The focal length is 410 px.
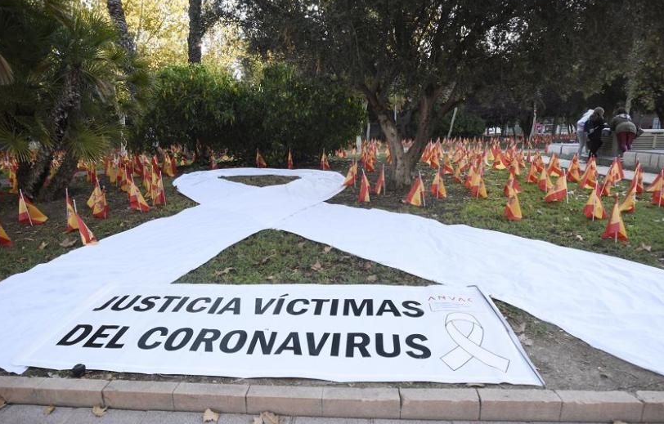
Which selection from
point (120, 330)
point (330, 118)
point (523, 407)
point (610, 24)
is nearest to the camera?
point (523, 407)

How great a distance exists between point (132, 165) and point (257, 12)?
22.2ft

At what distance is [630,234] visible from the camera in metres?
5.87

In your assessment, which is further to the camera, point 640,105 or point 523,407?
point 640,105

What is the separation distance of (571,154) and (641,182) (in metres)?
7.57

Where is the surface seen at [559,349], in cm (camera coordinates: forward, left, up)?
(327, -181, -109)

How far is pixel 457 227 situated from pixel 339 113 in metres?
7.45

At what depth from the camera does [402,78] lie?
7576mm

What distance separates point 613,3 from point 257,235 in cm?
605

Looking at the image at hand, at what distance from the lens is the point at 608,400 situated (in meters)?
2.65

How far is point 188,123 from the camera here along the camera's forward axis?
11965mm

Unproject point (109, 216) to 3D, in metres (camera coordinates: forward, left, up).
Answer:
(7.43, 4.06, -0.08)

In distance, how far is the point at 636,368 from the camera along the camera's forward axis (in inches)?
119

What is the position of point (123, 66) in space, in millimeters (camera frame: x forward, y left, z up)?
(8365, 4270, 2983)

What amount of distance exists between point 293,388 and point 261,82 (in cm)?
1097

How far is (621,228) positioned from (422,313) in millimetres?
3716

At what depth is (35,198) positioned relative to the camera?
8.47 metres

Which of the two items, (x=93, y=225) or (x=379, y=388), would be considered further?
(x=93, y=225)

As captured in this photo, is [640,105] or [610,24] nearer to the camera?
[610,24]

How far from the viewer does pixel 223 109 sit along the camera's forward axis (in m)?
11.9

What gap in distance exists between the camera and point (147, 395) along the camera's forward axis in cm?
277

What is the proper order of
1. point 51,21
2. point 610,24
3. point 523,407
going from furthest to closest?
1. point 51,21
2. point 610,24
3. point 523,407

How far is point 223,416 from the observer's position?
271cm
